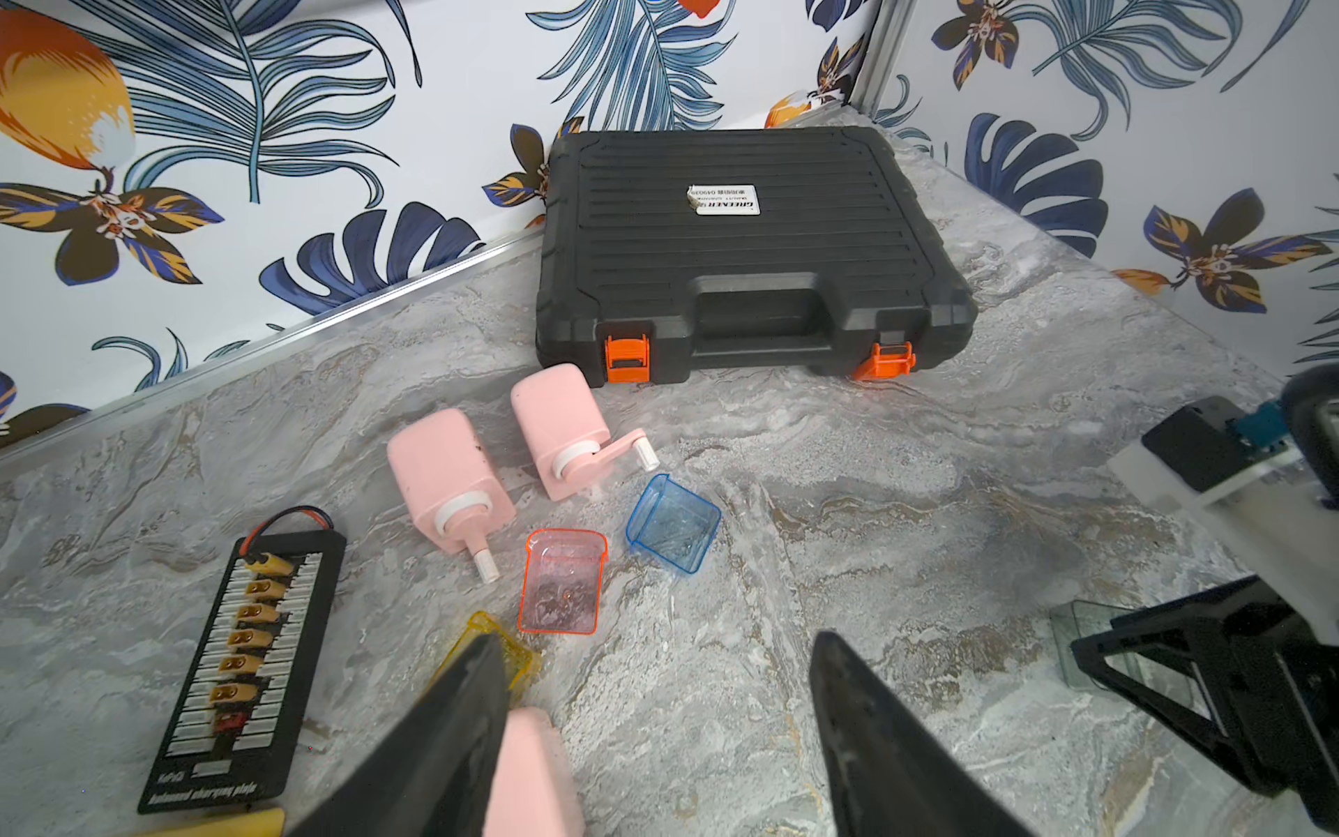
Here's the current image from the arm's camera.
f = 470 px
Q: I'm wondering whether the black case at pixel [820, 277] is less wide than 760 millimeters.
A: Yes.
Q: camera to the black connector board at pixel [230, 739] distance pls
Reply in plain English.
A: 271 millimeters from the camera.
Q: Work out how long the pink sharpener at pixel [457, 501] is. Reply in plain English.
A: About 113 millimeters, I think.
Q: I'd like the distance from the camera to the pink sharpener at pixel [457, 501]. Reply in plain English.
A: The camera is 289 millimeters from the pink sharpener at pixel [457, 501].
